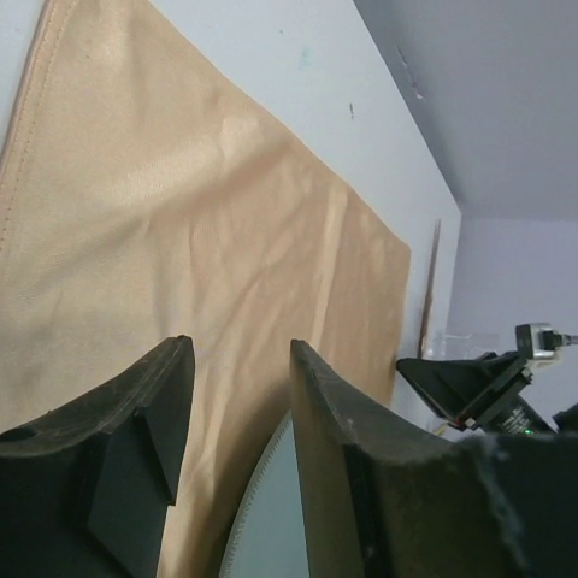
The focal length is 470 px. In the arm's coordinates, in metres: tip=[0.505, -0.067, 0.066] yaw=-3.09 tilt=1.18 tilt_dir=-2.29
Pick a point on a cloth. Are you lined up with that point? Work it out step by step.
Cloth: pixel (158, 210)
Where the gripper would land if lowered straight down: (110, 322)
Error right in the image ≈ 0.026 m
Error up in the image ≈ 0.042 m
Image right, in the arm's axes = (cos(yaw), sin(yaw)) = (cos(-3.09), sin(-3.09)) = (-0.999, -0.052)
Image up, in the arm's axes = (-sin(yaw), cos(yaw)) = (0.052, -0.999)
Move = error right × image right + error up × image up = 0.026 × (-0.999, -0.052) + 0.042 × (0.052, -0.999) = (-0.024, -0.043) m
Target = tip + move = (0.505, -0.067) + (-0.024, -0.043) = (0.481, -0.110) m
Distance to move = √((-0.024)² + (-0.043)²) = 0.049 m
Lined up (within 0.02 m)? 0.049 ≥ 0.02, so no
